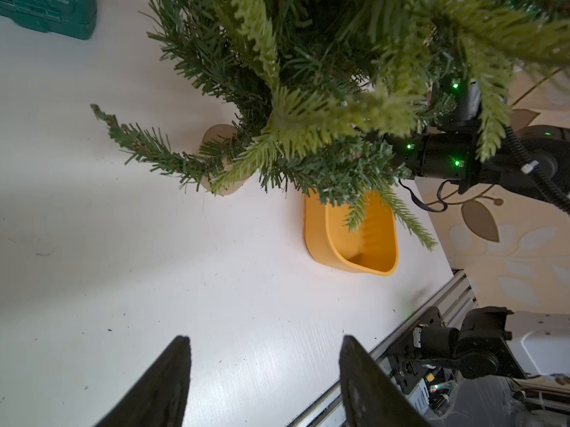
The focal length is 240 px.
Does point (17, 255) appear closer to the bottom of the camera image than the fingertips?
no
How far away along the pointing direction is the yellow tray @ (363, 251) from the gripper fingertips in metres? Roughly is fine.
0.30 meters
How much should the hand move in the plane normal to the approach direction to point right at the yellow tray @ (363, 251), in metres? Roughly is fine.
right by 0.18 meters and down by 0.17 meters
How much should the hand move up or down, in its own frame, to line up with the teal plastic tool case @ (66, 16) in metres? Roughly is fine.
up by 0.15 meters
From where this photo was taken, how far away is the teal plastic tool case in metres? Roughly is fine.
0.26 meters
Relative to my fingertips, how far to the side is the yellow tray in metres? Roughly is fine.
right by 0.18 meters
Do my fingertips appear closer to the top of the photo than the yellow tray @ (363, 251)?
no
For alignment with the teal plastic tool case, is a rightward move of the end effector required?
no
